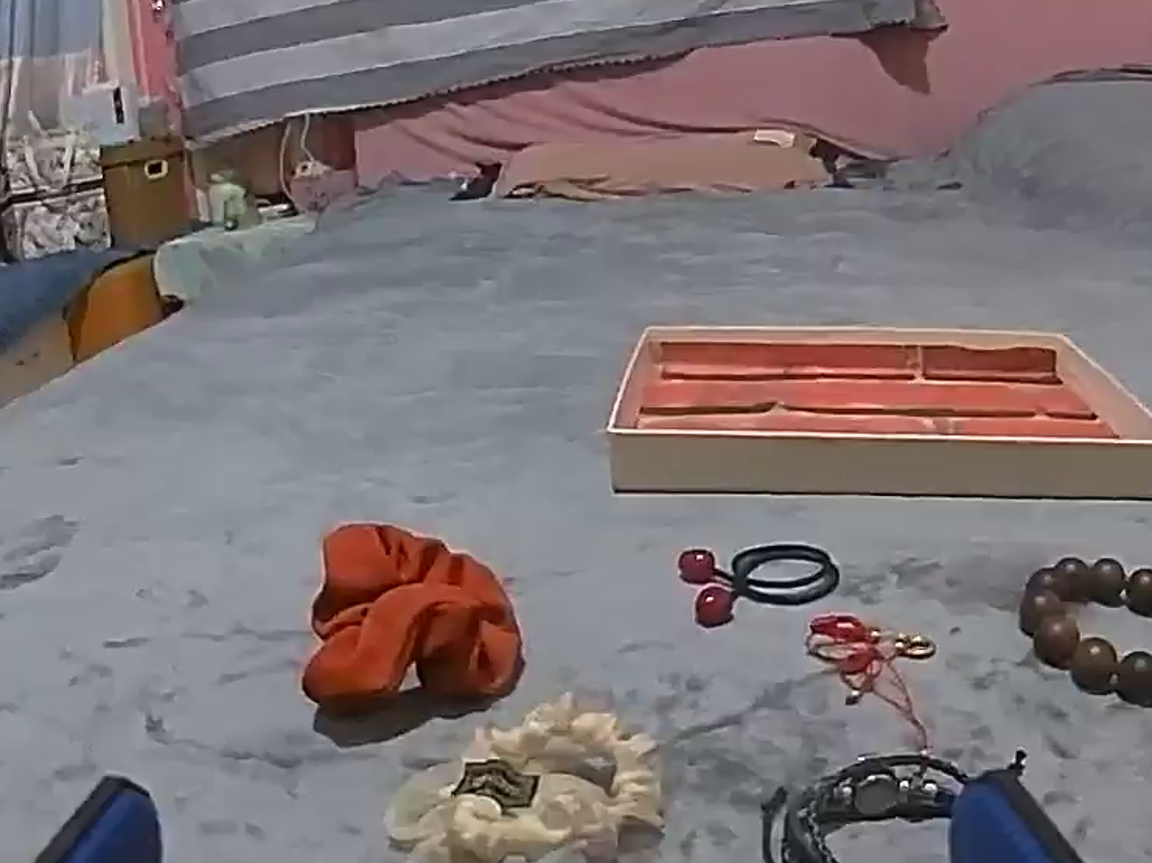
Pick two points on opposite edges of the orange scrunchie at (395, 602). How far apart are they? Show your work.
Actual size ≈ 8.4 cm
Edges: (313, 610), (519, 638)
Size in the image = √((519 - 313)² + (638 - 610)²) = 208 px
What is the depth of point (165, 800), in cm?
31.3
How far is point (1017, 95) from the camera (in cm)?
170.2
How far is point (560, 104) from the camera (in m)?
2.023
